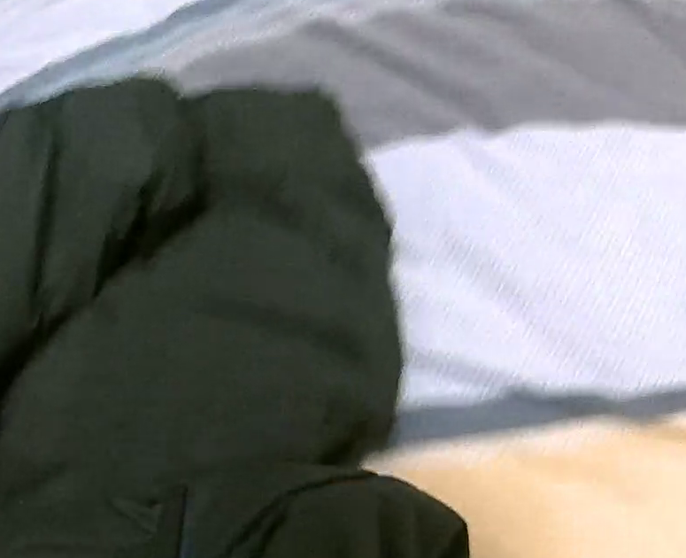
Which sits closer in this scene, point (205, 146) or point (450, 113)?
point (205, 146)

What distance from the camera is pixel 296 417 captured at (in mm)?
226

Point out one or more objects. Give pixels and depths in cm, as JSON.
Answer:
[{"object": "bedspread", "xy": [621, 223], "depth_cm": 29.1}]

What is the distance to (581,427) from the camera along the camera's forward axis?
248 mm

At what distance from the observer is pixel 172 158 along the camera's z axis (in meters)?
0.274

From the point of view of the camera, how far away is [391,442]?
0.863 ft

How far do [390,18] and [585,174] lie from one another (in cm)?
19.6

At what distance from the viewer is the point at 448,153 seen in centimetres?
33.2

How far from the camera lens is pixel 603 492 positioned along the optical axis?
23.2 cm

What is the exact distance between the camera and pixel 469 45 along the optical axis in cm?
37.0

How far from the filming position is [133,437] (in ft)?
0.722

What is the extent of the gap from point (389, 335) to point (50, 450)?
6.76 inches

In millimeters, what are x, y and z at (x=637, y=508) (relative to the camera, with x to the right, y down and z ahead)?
(154, 103, 225)

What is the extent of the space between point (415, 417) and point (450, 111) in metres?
0.200

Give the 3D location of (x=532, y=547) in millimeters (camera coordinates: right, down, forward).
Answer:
(98, 122, 228)

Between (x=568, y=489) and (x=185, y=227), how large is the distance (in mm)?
236

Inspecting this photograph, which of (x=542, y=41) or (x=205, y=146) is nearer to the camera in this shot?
(x=205, y=146)

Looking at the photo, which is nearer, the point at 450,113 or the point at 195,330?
the point at 195,330
